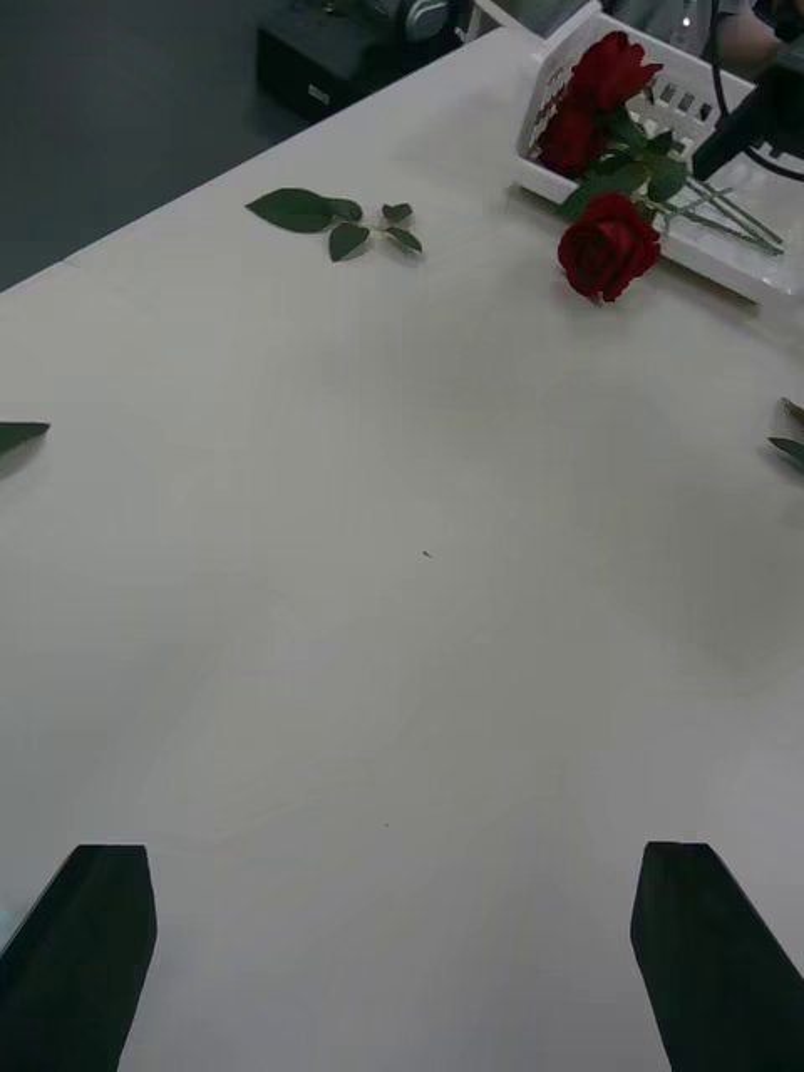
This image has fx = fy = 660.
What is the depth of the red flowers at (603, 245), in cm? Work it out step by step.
Real size ≈ 7.5 cm
Edge pixels: (579, 218), (634, 279)
Apparent size = sqrt((634 - 579)^2 + (279 - 218)^2) = 82 px
Depth = focal length * real size / apparent size = 660 * 7.5 / 82 = 60.4 cm
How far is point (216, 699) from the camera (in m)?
0.347
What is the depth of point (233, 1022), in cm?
27.6
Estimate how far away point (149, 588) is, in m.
0.372
